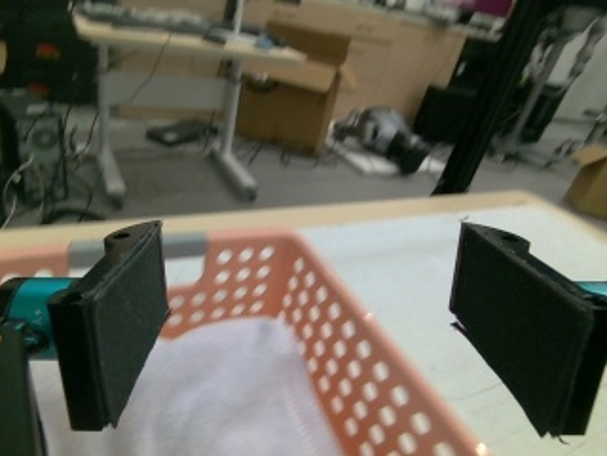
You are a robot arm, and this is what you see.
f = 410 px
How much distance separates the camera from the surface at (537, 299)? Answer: about 3.0 inches
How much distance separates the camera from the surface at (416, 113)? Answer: about 136.2 inches
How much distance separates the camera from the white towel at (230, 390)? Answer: about 10.1 inches
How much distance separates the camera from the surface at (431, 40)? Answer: about 125.5 inches
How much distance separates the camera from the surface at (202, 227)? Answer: about 17.4 inches
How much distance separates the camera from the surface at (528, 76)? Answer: about 134.9 inches
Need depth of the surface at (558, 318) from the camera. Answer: about 2.8 inches
